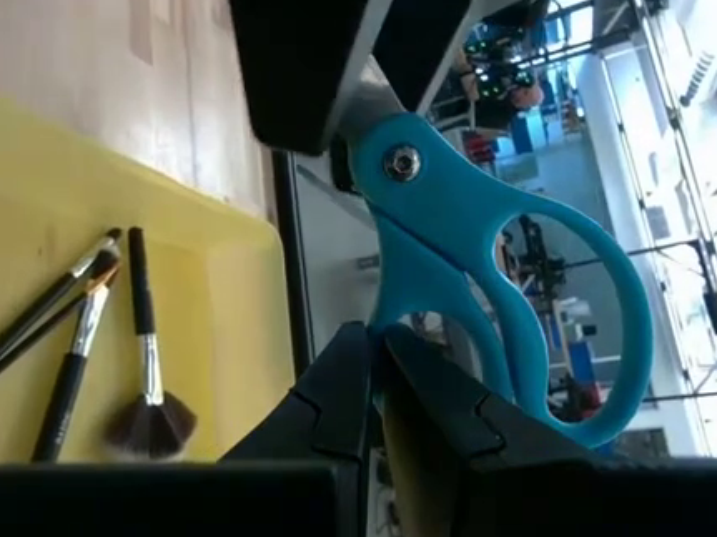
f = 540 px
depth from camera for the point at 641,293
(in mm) It's about 107 mm away.
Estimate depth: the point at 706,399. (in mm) The point at 706,399 sits about 4228 mm away.
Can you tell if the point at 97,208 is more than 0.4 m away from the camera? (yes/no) No.
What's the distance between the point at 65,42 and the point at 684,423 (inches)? They're about 194.6 in apart.
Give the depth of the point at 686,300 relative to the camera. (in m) Close to 4.432 m.
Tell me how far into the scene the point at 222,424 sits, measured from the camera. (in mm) Looks like 407 mm.
